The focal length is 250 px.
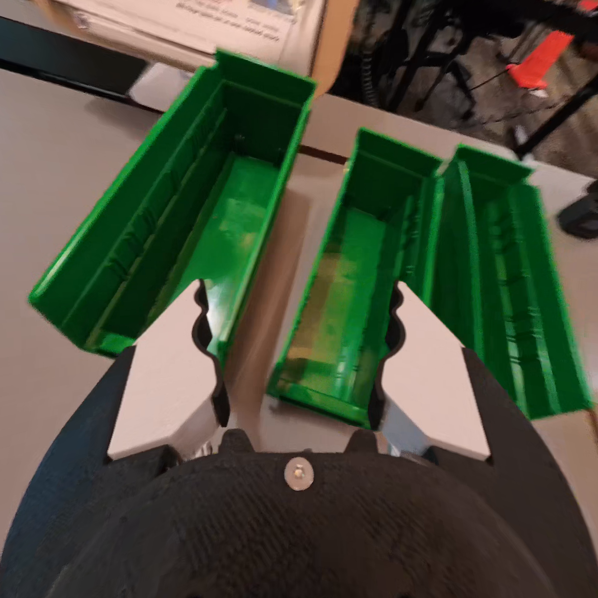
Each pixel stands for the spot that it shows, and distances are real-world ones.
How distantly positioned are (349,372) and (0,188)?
0.444 m

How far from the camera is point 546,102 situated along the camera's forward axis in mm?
2246

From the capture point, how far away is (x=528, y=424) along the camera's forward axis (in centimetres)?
6.3

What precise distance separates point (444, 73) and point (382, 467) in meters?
2.630

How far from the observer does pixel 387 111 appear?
67.93 inches

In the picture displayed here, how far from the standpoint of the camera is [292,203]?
354 mm

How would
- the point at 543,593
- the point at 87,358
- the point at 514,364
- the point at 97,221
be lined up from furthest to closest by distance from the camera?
1. the point at 514,364
2. the point at 87,358
3. the point at 97,221
4. the point at 543,593

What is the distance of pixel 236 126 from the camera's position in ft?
0.991

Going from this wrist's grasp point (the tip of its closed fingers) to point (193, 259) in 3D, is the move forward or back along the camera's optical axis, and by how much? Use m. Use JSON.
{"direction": "forward", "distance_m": 0.116}

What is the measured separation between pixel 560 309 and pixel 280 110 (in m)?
0.346

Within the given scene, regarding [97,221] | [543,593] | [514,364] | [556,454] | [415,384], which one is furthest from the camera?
[556,454]

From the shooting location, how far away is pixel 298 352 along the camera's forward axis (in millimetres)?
273

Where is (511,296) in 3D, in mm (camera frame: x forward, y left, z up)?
(285, -241, 3)

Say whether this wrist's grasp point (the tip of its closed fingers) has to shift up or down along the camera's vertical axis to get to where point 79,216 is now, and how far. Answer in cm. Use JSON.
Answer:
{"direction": "up", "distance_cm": 8.0}

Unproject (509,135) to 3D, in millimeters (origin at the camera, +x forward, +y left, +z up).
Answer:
(1908, -1602, 1242)

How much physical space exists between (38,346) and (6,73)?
414mm

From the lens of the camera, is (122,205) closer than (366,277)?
Yes

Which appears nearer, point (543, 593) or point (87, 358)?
point (543, 593)

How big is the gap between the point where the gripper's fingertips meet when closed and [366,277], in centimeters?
19.5

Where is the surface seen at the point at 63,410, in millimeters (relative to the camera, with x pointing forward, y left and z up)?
(216, 203, -97)

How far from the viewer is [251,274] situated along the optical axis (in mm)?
171

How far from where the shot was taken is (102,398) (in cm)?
6.8

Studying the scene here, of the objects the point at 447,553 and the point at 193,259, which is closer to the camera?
the point at 447,553

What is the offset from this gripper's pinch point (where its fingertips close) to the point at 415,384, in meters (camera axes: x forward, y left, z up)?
(-0.081, -0.033, -0.039)

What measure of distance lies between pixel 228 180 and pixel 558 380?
1.306ft

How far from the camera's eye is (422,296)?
21.2 centimetres

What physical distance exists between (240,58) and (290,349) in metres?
0.296
